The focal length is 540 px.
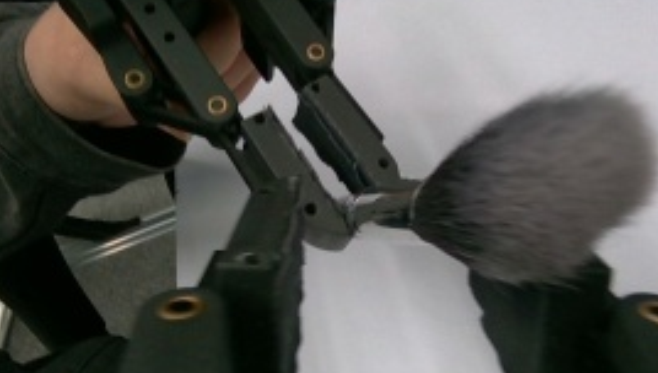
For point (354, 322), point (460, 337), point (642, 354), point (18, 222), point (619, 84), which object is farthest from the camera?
point (18, 222)

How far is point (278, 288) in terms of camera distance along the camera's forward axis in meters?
0.078

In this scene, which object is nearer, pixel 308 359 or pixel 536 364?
pixel 536 364

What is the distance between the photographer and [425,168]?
29.7 centimetres

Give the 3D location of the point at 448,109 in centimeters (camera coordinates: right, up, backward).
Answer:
(7.3, 4.7, -32.3)

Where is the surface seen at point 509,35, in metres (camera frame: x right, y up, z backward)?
(0.120, 0.100, -0.350)

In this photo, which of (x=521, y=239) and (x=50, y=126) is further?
(x=50, y=126)

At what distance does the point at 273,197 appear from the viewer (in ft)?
0.350

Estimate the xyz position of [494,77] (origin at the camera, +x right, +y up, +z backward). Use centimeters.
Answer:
(10.3, 6.8, -32.9)

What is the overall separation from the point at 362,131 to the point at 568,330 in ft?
0.288

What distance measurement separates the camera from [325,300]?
26.2 centimetres

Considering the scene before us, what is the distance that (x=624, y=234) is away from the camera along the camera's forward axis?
0.763 feet

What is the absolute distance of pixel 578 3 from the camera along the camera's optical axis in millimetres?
350

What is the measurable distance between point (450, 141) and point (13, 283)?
38.7cm

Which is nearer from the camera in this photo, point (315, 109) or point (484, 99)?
point (315, 109)

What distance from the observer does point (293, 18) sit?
159mm

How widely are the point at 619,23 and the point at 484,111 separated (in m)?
0.105

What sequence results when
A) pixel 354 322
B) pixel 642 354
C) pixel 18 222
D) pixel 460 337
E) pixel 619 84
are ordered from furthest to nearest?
pixel 18 222, pixel 619 84, pixel 354 322, pixel 460 337, pixel 642 354

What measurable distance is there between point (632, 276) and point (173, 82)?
0.195 metres

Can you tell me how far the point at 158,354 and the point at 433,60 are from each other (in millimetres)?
325

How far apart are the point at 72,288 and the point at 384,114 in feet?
1.153

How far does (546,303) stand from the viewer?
0.075m

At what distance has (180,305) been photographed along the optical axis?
0.076 metres
